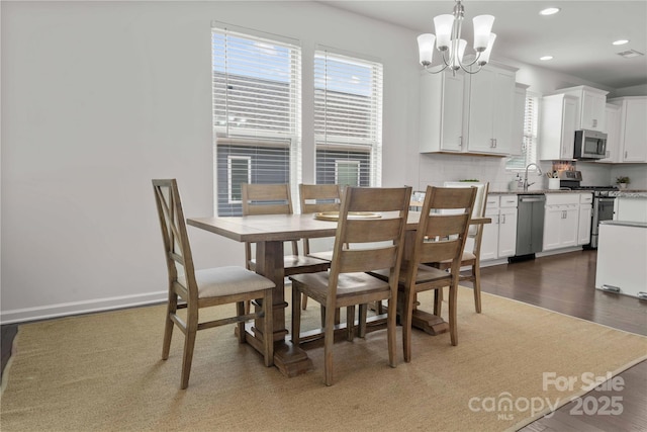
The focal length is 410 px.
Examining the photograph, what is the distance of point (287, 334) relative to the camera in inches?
100.0

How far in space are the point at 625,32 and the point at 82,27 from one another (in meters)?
5.62

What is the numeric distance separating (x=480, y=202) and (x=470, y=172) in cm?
246

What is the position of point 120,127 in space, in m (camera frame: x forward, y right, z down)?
(3.18, -1.55, -0.67)

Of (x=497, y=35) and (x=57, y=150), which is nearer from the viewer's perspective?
(x=57, y=150)

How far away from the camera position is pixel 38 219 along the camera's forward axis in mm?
2945

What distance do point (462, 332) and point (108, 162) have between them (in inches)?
112

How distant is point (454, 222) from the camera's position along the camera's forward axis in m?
2.40

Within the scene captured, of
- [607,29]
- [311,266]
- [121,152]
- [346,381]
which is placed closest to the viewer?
[346,381]

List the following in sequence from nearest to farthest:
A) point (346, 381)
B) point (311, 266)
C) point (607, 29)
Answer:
point (346, 381) < point (311, 266) < point (607, 29)

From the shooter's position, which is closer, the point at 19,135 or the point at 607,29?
the point at 19,135

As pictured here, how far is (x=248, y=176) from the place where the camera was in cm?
382

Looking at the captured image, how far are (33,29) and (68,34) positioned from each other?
0.20 m

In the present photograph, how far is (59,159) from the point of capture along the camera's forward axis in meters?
2.98

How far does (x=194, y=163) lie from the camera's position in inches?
139

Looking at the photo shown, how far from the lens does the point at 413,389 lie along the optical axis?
202 cm

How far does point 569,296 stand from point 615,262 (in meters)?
0.62

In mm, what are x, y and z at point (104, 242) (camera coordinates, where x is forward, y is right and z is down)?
(3189, -1684, 202)

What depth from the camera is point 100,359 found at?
233 cm

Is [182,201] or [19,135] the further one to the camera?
[182,201]

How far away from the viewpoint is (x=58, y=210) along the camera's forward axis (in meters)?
3.00

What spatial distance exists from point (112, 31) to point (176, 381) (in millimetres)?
2577

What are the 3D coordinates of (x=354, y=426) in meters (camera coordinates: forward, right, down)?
(1.70, 0.13, 0.86)
